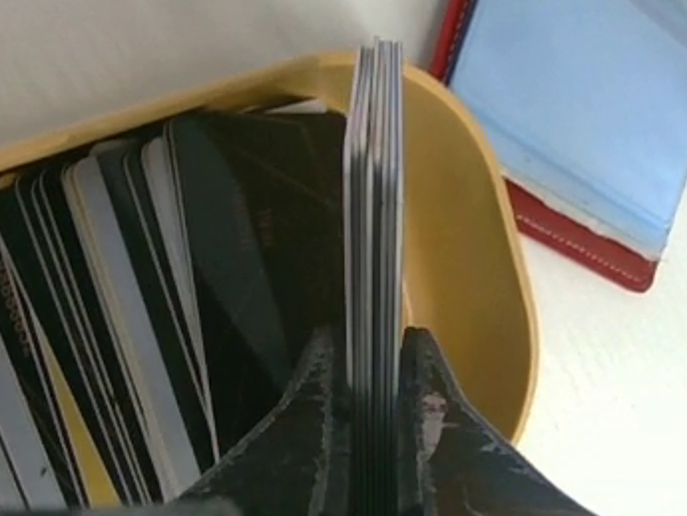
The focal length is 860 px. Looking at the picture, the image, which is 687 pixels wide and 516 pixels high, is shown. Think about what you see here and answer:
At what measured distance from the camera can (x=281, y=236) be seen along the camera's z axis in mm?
180

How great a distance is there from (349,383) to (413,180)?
88mm

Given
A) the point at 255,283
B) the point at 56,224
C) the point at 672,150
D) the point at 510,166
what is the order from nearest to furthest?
the point at 56,224 < the point at 255,283 < the point at 510,166 < the point at 672,150

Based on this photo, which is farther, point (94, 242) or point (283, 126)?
point (283, 126)

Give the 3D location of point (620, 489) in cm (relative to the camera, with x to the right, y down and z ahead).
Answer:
(8.7, 7.3, 26.8)

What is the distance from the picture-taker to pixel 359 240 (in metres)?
0.104

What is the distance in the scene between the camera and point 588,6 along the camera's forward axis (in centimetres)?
23.1

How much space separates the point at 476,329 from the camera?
0.198 metres

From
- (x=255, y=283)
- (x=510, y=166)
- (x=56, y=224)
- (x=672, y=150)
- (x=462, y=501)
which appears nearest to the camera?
(x=462, y=501)

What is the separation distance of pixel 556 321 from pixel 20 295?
6.05 inches

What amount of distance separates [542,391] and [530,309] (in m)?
0.070

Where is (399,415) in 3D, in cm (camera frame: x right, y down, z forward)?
(0.7, 1.9, 10.3)

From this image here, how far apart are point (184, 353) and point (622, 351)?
0.505ft

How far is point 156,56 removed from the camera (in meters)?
0.186

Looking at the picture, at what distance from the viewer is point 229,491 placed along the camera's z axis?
8.1 centimetres

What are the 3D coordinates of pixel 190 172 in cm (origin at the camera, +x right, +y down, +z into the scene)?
(-2.8, -1.6, 16.1)

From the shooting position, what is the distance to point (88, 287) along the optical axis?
15.5 centimetres

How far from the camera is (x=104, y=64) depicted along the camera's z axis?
0.181m

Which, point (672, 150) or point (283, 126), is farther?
point (672, 150)

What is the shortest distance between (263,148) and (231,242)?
0.071ft

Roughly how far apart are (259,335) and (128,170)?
0.138 feet

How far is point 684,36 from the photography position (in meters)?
0.250
